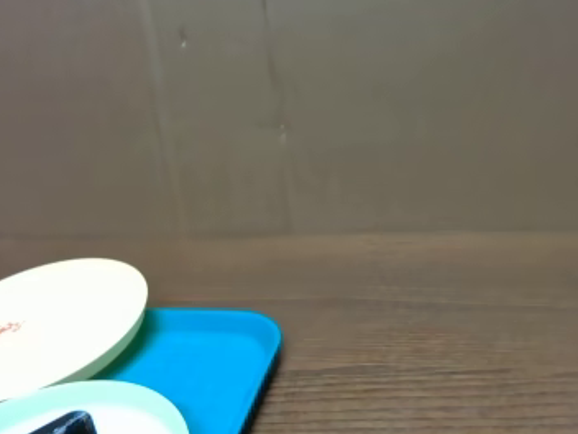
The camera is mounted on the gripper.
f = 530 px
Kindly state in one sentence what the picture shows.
The picture shows two pale, round dishes and a blue tray at the lower left of a brown wood-grain surface, in front of a plain grey-brown backdrop.

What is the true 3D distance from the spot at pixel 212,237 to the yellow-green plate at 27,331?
24.4 centimeters

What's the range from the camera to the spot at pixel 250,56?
60.7 centimeters

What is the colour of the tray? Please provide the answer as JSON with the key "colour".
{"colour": "blue"}

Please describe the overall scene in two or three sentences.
A brown wood-grain surface extends across the lower part of the scene, with a plain grey-brown backdrop behind it. At the lower left are a blue tray and two pale, round dishes, one of which bears a small red marking while the other holds a dark object that is only partly visible. The right side of the surface is empty.

